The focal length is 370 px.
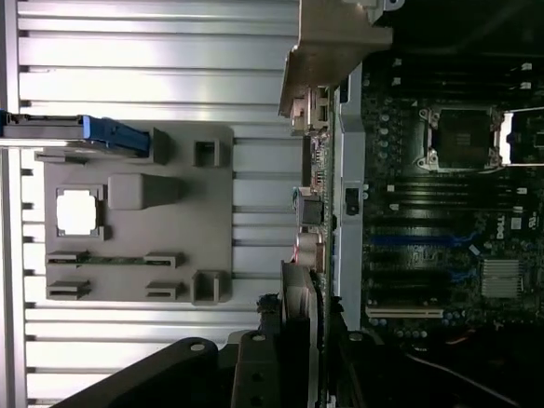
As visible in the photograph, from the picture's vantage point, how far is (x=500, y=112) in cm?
40.4

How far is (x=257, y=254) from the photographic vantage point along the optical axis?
17.23 inches

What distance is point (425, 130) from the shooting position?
408mm

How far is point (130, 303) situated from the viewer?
1.457 feet

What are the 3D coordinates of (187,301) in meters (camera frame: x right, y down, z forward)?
(-0.099, 0.115, 0.433)

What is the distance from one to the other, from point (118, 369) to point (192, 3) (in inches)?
17.51

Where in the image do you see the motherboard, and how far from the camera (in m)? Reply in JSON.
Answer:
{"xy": [468, 210], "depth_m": 0.413}

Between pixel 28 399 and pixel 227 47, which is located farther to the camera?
pixel 28 399

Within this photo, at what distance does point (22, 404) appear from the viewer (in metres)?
0.456

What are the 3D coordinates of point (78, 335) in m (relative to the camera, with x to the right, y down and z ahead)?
(-0.236, 0.161, 0.448)

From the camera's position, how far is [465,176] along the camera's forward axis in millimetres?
411

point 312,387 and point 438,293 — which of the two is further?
point 438,293

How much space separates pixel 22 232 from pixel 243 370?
459 mm

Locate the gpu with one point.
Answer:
[312,210]

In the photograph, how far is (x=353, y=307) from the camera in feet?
0.880

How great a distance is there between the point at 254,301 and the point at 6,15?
44.2cm

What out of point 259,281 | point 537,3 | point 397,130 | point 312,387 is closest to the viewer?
point 312,387

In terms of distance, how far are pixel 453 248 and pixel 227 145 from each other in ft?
0.939

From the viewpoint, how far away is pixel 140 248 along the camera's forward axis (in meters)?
0.433
